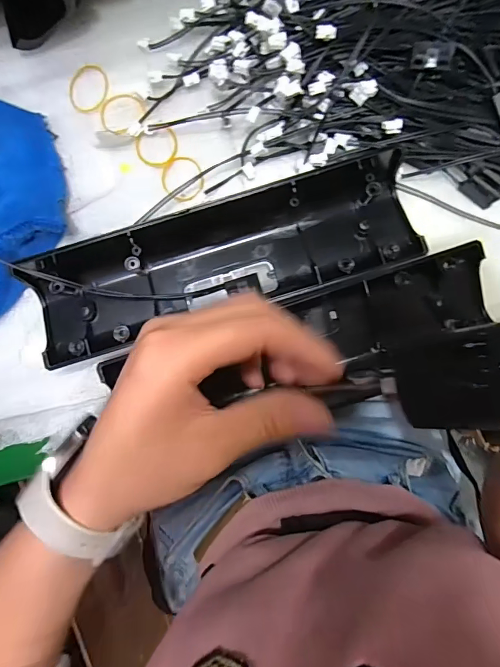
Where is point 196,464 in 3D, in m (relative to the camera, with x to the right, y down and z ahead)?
(-0.022, 0.053, 0.172)

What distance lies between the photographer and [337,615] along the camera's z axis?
227 millimetres

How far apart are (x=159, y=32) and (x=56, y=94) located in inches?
3.30

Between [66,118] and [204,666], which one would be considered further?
[66,118]

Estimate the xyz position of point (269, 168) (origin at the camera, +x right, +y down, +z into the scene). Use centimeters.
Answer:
(1.3, -11.2, 27.6)

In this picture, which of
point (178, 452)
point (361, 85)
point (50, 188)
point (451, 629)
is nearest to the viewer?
point (178, 452)

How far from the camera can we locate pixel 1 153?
264 millimetres

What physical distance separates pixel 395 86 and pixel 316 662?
1.043 feet

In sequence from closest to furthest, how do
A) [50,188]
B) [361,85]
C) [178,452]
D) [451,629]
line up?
1. [178,452]
2. [451,629]
3. [361,85]
4. [50,188]

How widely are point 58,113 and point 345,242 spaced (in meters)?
0.213

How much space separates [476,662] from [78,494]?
18.3 centimetres

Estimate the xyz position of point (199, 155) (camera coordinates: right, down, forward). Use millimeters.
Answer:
(-35, -122, 279)

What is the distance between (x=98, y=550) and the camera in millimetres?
194

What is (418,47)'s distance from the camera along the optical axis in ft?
0.787

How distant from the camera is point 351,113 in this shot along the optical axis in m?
0.259

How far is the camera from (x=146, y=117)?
0.897 feet

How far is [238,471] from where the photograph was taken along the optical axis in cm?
42.8

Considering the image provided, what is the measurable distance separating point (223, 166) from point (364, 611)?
10.65 inches

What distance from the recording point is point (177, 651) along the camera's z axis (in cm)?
25.0

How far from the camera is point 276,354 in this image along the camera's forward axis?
0.175 m

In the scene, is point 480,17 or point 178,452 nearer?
point 178,452

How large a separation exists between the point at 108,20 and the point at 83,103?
6.4 cm

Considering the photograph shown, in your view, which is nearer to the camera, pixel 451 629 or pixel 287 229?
pixel 451 629
